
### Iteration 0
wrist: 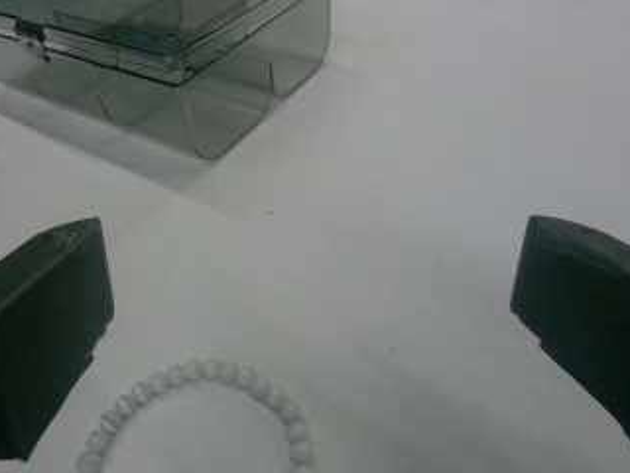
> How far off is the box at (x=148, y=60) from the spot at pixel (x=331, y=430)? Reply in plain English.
The distance from the spot at pixel (x=331, y=430) to the box at (x=148, y=60) is 15.7cm.
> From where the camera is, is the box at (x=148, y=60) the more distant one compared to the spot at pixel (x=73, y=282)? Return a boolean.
True

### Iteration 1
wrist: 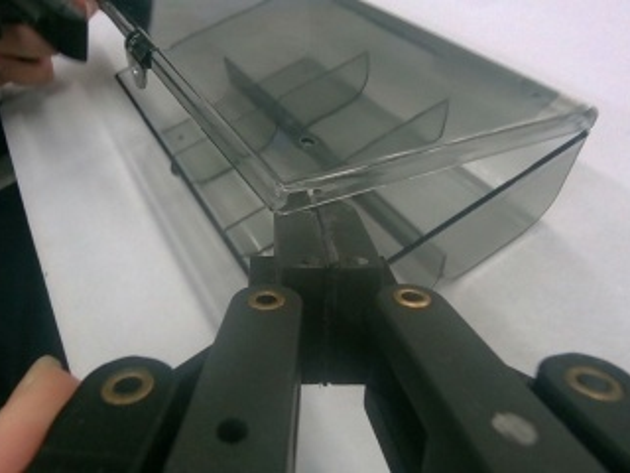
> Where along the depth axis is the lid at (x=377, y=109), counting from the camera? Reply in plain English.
Along the camera's viewing axis, the lid at (x=377, y=109) is 23.1cm out.
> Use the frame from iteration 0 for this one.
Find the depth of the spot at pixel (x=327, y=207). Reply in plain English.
The spot at pixel (x=327, y=207) appears at a camera distance of 17.9cm.
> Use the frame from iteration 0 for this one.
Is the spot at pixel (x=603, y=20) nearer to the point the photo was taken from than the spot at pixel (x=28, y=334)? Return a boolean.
False
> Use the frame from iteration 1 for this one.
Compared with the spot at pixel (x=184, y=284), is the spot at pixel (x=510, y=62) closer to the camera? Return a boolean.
False
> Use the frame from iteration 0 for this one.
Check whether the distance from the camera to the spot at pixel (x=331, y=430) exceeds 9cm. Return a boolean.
True
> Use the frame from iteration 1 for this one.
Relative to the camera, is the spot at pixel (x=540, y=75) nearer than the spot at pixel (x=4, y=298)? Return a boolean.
True
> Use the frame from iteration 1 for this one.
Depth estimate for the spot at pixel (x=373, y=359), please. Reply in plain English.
The spot at pixel (x=373, y=359) has a depth from the camera of 7.9cm.
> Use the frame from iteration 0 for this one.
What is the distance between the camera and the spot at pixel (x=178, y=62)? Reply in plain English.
The spot at pixel (x=178, y=62) lies at roughly 16.9cm from the camera.
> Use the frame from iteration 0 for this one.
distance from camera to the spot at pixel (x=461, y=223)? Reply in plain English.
The distance between the camera and the spot at pixel (x=461, y=223) comes out to 17.1cm.
